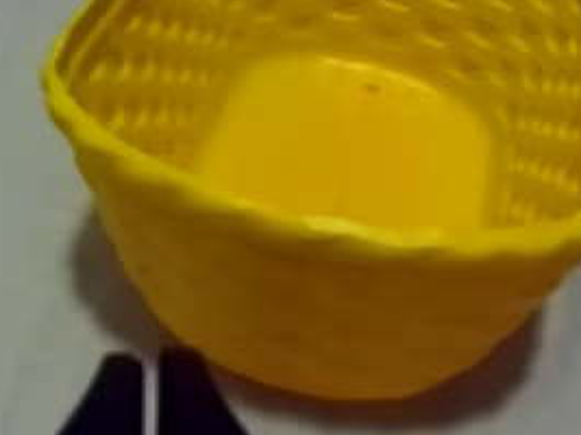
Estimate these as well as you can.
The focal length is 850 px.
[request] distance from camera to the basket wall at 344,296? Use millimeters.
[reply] Its depth is about 224 mm.
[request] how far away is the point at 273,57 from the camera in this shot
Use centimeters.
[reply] That's 41.1 cm.
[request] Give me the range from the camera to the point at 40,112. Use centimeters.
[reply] Its depth is about 38.4 cm.
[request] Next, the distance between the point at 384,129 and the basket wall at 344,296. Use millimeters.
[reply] It's about 182 mm.
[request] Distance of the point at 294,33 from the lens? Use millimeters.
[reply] Around 410 mm.
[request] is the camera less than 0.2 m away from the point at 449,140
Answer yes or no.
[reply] no
